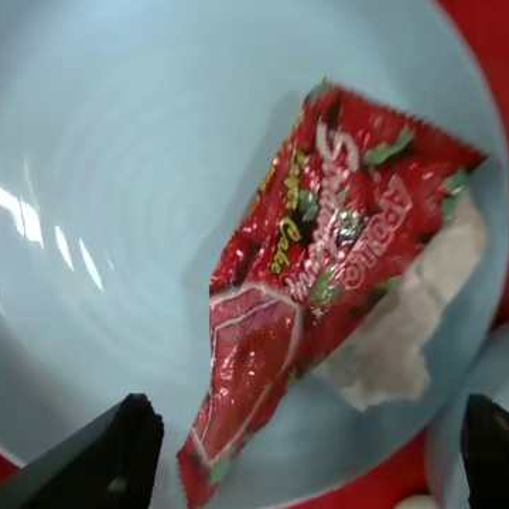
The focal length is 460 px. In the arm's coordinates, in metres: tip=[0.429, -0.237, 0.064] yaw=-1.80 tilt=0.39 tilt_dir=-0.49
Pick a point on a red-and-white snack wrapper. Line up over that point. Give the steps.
Red-and-white snack wrapper: pixel (311, 269)
Going straight down, the gripper lands at: (294, 364)
Offset right in the image ≈ 0.005 m
Offset up in the image ≈ 0.028 m
Image right, in the arm's axes = (cos(yaw), sin(yaw)) = (cos(-1.80), sin(-1.80)) = (-0.227, -0.974)
Image up, in the arm's axes = (-sin(yaw), cos(yaw)) = (0.974, -0.227)
Move = offset right * image right + offset up * image up = 0.005 * (-0.227, -0.974) + 0.028 * (0.974, -0.227) = (0.026, -0.011) m
Target = tip + move = (0.429, -0.237) + (0.026, -0.011) = (0.455, -0.248) m
Distance to move = sqrt(0.026^2 + (-0.011)^2) = 0.028 m
Lined up to begin with (within 0.02 m)? 0.028 >= 0.02, so no
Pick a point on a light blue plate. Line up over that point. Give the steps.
Light blue plate: pixel (72, 185)
Going straight down, the gripper lands at: (294, 364)
Offset right in the image ≈ -0.070 m
Offset up in the image ≈ 0.052 m
Image right, in the arm's axes = (cos(yaw), sin(yaw)) = (cos(-1.80), sin(-1.80)) = (-0.227, -0.974)
Image up, in the arm's axes = (-sin(yaw), cos(yaw)) = (0.974, -0.227)
Move = offset right * image right + offset up * image up = -0.070 * (-0.227, -0.974) + 0.052 * (0.974, -0.227) = (0.067, 0.056) m
Target = tip + move = (0.429, -0.237) + (0.067, 0.056) = (0.496, -0.181) m
Distance to move = sqrt(0.067^2 + 0.056^2) = 0.087 m
Lined up to begin with (within 0.02 m)? 0.087 >= 0.02, so no
